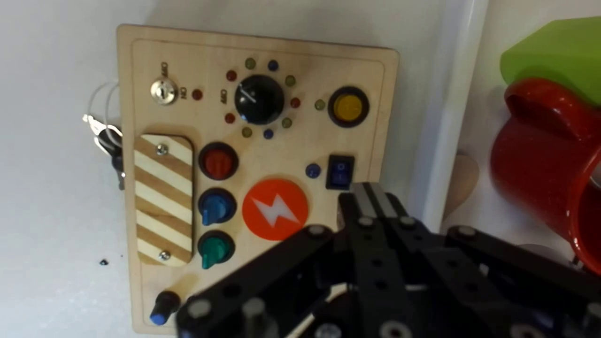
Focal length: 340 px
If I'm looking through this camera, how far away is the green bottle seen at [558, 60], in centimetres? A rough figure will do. The green bottle seen at [558, 60] sits about 17 centimetres away.
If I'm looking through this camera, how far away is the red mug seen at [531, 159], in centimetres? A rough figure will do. The red mug seen at [531, 159] sits about 19 centimetres away.
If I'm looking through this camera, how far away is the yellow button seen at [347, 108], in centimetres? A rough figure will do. The yellow button seen at [347, 108] sits about 19 centimetres away.
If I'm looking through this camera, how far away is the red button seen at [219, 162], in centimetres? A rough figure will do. The red button seen at [219, 162] sits about 19 centimetres away.
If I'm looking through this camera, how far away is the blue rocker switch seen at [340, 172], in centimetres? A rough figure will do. The blue rocker switch seen at [340, 172] sits about 20 centimetres away.
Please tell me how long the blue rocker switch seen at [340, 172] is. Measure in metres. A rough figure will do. Around 0.02 metres long.
